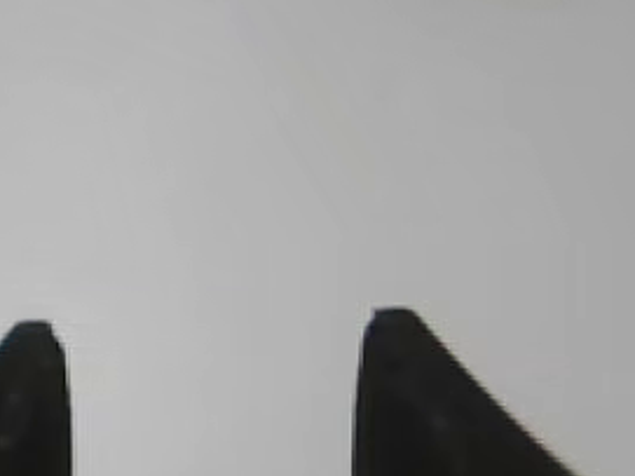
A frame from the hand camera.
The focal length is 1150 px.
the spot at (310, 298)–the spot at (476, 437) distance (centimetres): 30.0
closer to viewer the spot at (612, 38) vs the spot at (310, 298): spot at (310, 298)
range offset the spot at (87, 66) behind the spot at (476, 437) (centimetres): 35.0
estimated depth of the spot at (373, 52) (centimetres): 46.1
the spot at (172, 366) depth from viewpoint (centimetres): 37.4
